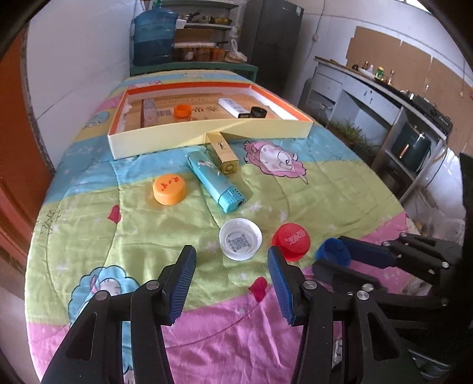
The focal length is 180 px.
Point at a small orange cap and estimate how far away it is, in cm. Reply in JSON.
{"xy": [168, 187], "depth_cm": 15.0}
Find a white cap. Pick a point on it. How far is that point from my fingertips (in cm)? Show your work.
Where the fingertips would meet: pixel (232, 250), depth ≈ 13.1 cm
White cap: pixel (240, 236), depth ≈ 13.6 cm
Ahead = object depth - fingertip depth = 13.6 - 13.1 = 0.5 cm
Right of the fingertips ≈ 0.6 cm
Down from the fingertips ≈ -0.9 cm
Total distance = √(ahead² + right² + down²) = √(0.5² + 0.6² + (-0.9)²) = 1.2 cm
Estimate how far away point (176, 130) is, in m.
0.188
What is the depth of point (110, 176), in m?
0.162
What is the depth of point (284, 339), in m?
0.089
